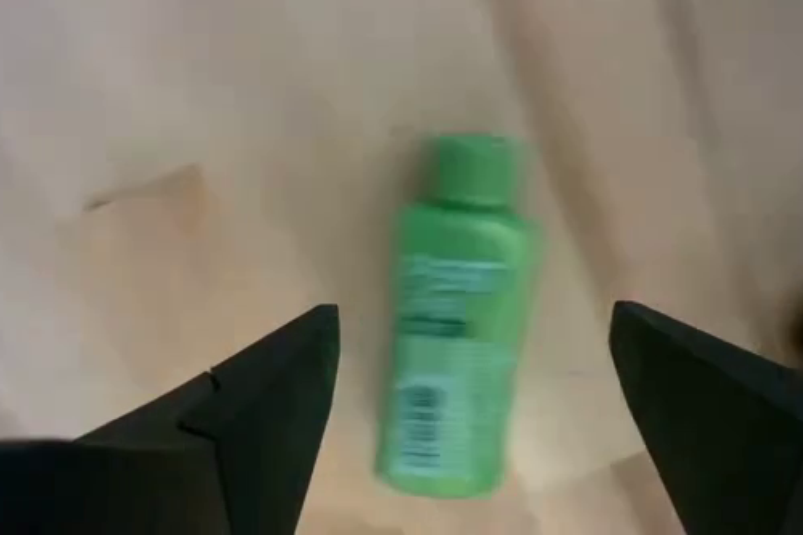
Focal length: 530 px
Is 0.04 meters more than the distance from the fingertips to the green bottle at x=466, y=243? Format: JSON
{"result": true}

